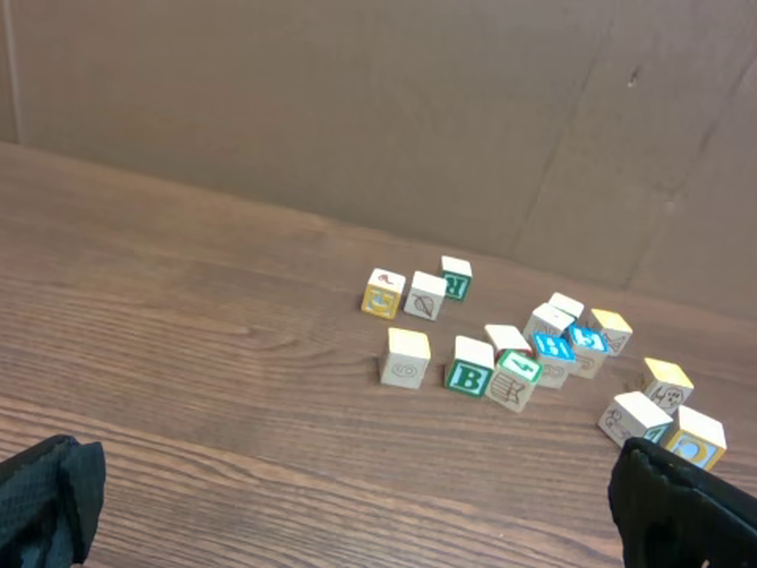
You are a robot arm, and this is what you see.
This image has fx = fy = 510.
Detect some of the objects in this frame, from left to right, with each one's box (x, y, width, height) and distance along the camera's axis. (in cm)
- alphabet block: [361, 268, 44, 52], 44.8 cm
- alphabet block: [380, 328, 51, 60], 37.1 cm
- alphabet block: [404, 271, 44, 49], 45.8 cm
- alphabet block: [442, 256, 31, 45], 49.9 cm
- alphabet block: [445, 336, 49, 62], 38.0 cm
- alphabet block: [484, 325, 49, 35], 41.5 cm
- alphabet block: [487, 350, 56, 62], 37.6 cm
- alphabet block: [522, 305, 52, 36], 45.4 cm
- alphabet block: [533, 333, 44, 57], 40.4 cm
- alphabet block: [547, 292, 37, 30], 48.8 cm
- alphabet block: [565, 325, 44, 54], 42.7 cm
- alphabet block: [598, 391, 74, 56], 36.6 cm
- alphabet block: [643, 358, 51, 57], 40.1 cm
- alphabet block: [661, 405, 66, 65], 35.5 cm

